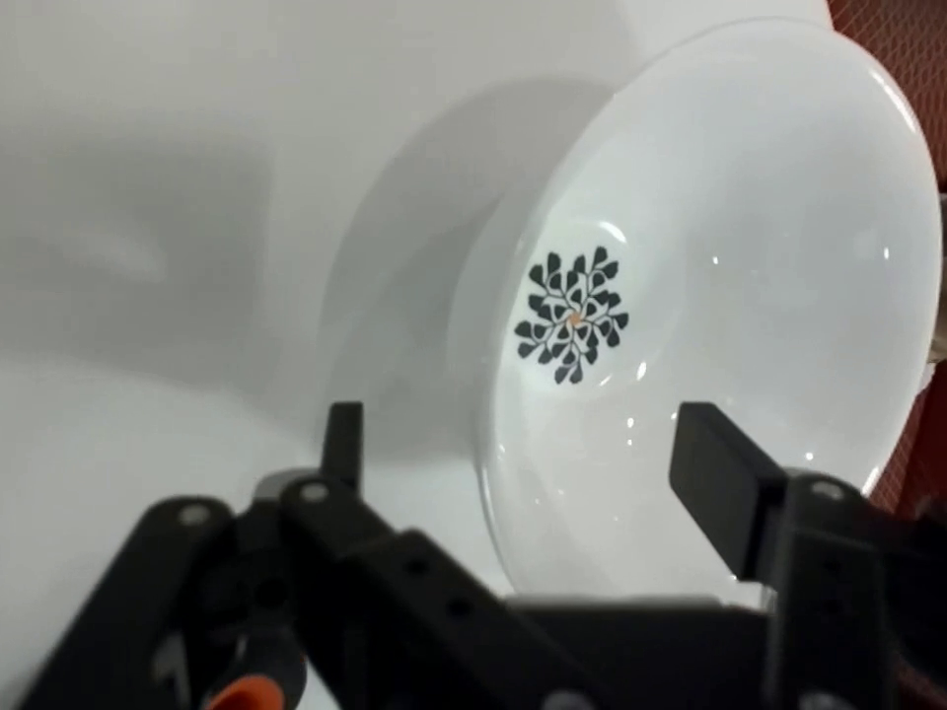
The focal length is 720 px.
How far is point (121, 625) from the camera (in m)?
0.09
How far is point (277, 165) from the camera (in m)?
0.17
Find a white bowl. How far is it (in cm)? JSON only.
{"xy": [718, 249], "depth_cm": 22.4}
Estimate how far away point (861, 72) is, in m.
0.16
